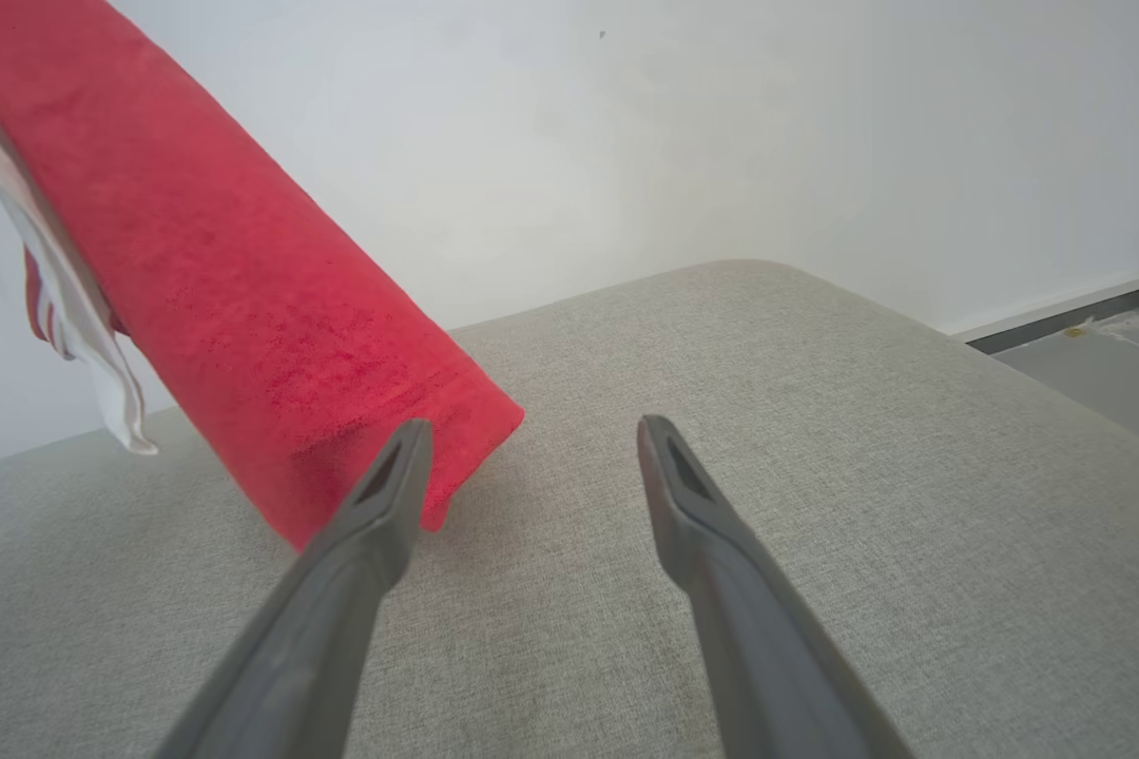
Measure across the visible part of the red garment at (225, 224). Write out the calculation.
Physical size ≈ 6.8 cm
Opposite edges: (125, 324), (280, 170)
Apparent size = √((280 − 125)² + (324 − 170)²) = 218 px
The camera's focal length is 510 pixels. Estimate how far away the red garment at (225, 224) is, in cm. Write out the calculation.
Depth = focal length × physical size / apparent size = 510 × 6.8 / 218 = 15.9 cm
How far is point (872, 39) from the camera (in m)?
0.546
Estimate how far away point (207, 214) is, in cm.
15.5
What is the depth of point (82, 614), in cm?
23.2
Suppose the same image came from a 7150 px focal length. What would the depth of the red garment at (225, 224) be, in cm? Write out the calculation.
Depth = focal length × physical size / apparent size = 7150 × 6.8 / 218 = 223.0 cm
